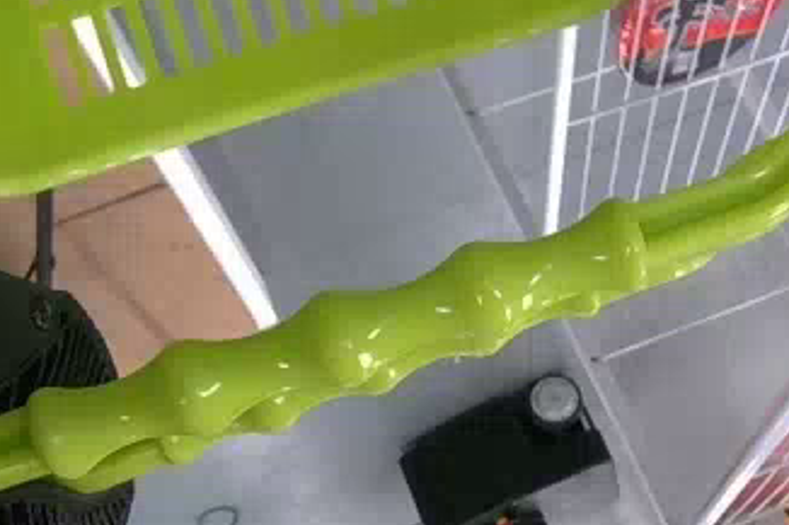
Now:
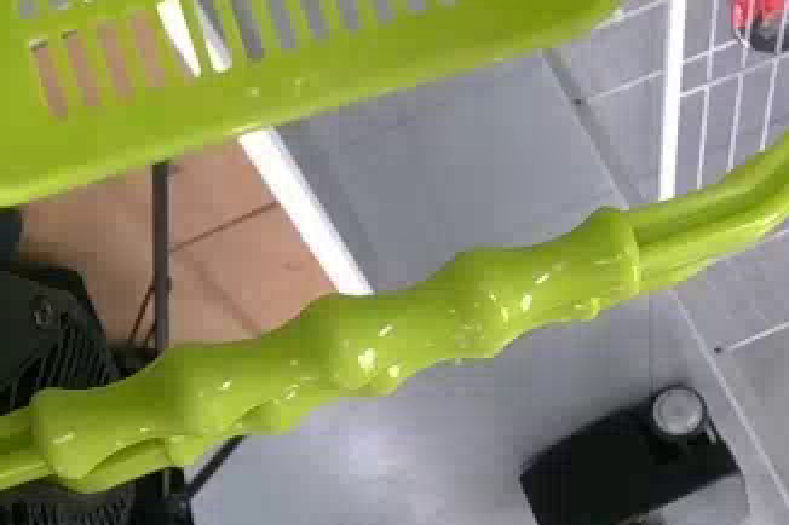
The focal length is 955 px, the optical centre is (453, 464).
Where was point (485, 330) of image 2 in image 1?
moved
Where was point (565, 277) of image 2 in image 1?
moved
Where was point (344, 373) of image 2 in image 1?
moved
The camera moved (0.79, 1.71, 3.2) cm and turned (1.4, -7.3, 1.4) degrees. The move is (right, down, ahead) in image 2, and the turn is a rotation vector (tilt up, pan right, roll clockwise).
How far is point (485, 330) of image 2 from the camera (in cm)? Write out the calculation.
Same point in image 1: it moved, so can't triangulate
Depth by eye ≈ 15.6 cm
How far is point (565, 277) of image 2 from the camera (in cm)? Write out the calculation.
Same point in image 1: it moved, so can't triangulate
Depth by eye ≈ 15.7 cm
